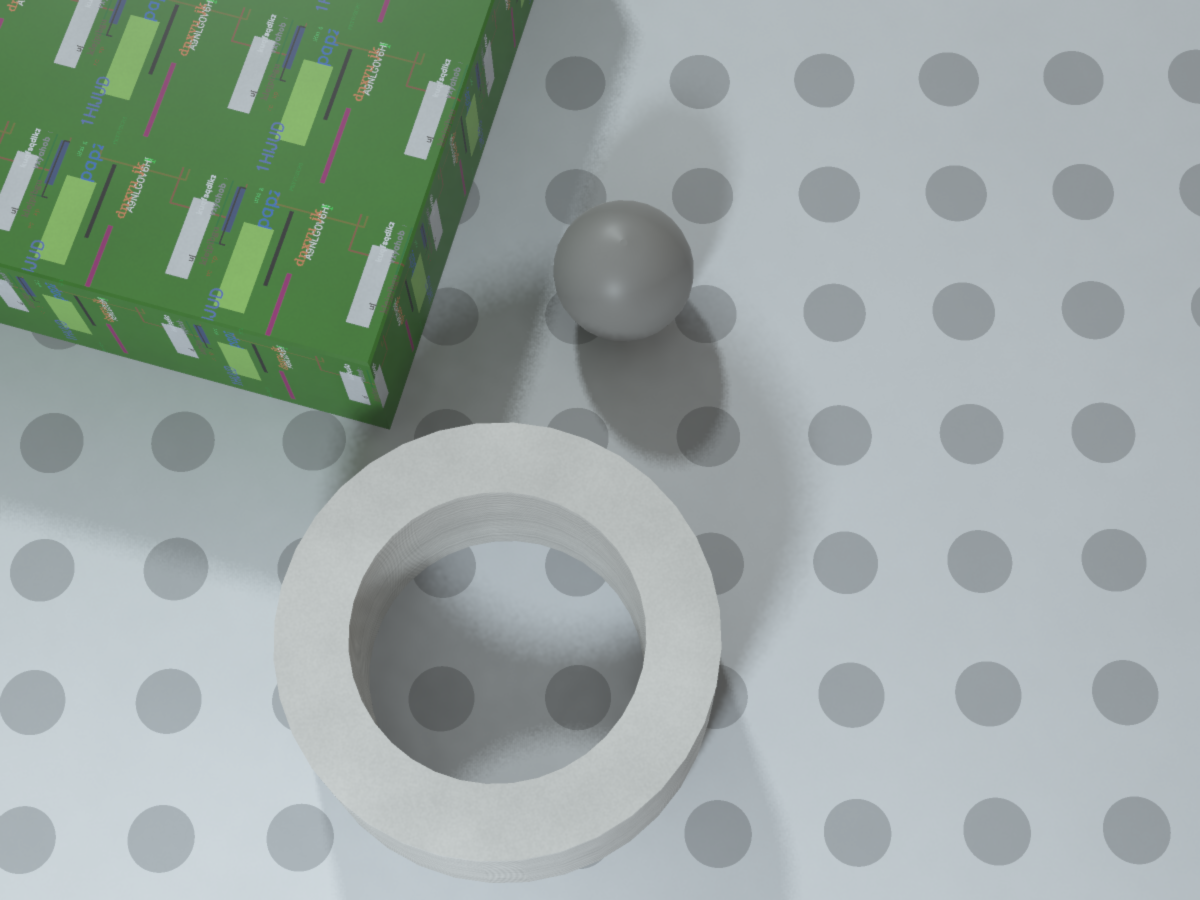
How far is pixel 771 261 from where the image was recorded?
0.62m

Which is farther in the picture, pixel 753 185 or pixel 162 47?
pixel 753 185

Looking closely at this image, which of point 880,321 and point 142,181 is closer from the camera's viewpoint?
point 142,181

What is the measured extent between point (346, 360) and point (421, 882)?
0.14 meters

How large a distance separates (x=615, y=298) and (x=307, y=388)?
9.0 centimetres

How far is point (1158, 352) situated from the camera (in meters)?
0.61

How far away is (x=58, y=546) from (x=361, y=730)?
0.12 m

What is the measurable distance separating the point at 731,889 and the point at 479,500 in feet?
0.41

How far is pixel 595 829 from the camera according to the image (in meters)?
0.53

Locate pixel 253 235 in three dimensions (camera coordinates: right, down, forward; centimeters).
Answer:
(-9.3, -5.7, 57.0)

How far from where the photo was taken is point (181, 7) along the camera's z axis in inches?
23.27

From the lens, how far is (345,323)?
562mm

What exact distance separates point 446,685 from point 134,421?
119mm

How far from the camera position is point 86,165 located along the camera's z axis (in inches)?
22.70

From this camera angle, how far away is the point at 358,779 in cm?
53.1

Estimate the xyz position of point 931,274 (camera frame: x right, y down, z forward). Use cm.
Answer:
(9.7, -5.1, 62.3)

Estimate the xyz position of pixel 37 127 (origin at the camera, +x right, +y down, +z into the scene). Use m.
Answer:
(-0.153, -0.088, 0.580)

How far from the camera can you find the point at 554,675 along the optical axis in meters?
0.59

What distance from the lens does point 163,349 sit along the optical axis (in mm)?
598

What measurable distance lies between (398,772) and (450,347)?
140 mm

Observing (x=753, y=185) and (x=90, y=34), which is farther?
(x=753, y=185)
